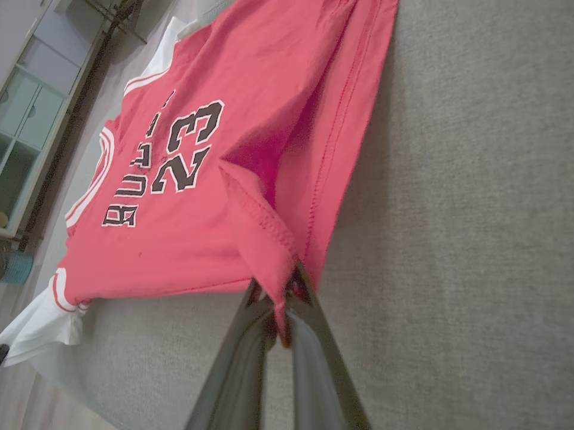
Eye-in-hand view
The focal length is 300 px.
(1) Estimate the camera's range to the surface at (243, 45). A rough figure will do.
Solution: That's 28 cm.
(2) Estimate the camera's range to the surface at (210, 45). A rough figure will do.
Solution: That's 31 cm.
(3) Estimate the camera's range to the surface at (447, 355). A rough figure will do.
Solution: That's 11 cm.
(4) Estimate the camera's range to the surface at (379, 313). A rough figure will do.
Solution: That's 13 cm.
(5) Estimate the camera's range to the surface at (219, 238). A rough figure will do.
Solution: That's 19 cm.
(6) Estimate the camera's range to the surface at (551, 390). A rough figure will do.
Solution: That's 9 cm.
